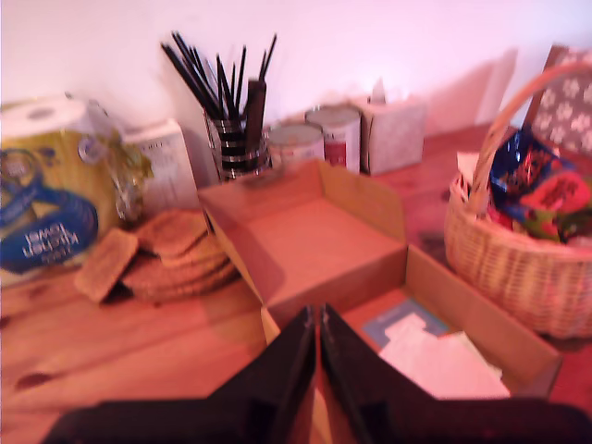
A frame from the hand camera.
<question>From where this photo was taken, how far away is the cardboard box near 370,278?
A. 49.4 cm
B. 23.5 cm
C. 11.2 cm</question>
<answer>A.</answer>
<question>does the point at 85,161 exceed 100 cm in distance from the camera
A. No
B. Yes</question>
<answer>A.</answer>
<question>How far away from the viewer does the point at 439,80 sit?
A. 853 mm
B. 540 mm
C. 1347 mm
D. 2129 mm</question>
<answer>A.</answer>
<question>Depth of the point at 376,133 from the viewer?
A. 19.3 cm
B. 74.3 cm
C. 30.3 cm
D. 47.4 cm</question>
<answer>B.</answer>
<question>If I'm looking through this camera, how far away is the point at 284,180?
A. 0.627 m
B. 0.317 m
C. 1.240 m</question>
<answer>A.</answer>
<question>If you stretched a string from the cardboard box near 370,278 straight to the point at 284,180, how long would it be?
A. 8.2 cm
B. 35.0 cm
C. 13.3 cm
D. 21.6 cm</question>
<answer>D.</answer>
